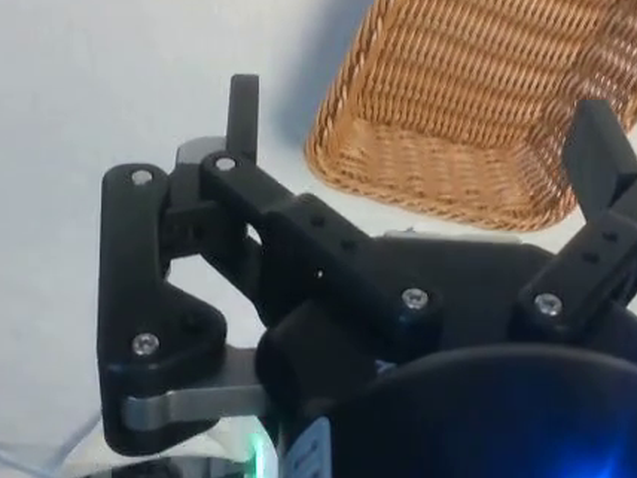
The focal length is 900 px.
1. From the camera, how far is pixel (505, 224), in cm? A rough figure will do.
It's 62 cm away.
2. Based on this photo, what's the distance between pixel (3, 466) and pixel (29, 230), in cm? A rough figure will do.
About 32 cm.
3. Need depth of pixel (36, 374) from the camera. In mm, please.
Roughly 802 mm.
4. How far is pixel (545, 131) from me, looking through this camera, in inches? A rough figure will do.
Around 25 in.
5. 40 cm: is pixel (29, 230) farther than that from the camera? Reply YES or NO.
YES
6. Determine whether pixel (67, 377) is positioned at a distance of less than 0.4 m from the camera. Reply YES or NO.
NO
